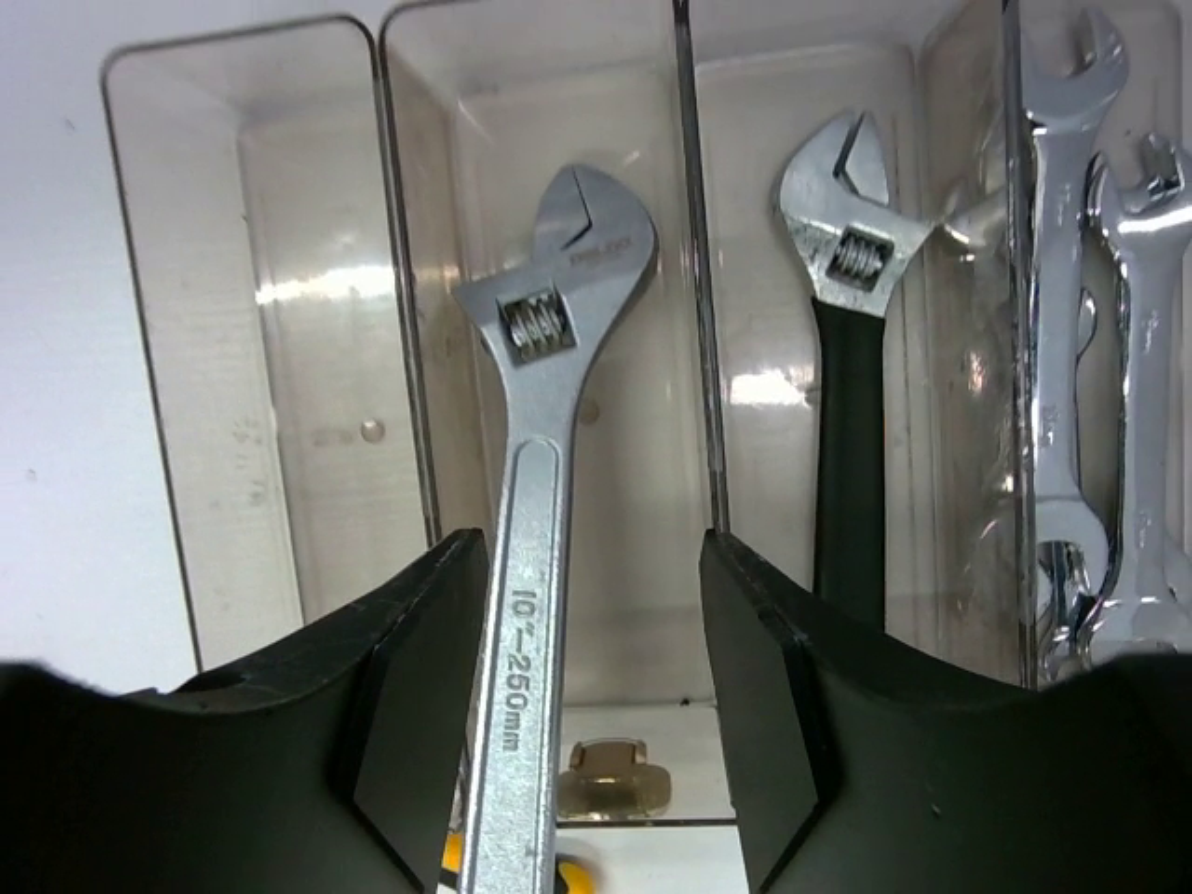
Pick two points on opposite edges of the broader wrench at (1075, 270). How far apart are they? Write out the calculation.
Physical span ~ 15.3 cm
Edges: (1075, 75), (1075, 563)
Span in the image = 563 - 75 = 488 px
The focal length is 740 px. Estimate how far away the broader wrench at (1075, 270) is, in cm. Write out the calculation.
Depth = focal length * physical span / span in the image = 740 * 15.3 / 488 = 23.2 cm
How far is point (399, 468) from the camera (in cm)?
26.6
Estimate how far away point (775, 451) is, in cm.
25.3
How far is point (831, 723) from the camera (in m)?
0.066
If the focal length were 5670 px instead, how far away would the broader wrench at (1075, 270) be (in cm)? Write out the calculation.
Depth = focal length * physical span / span in the image = 5670 * 15.3 / 488 = 177.8 cm
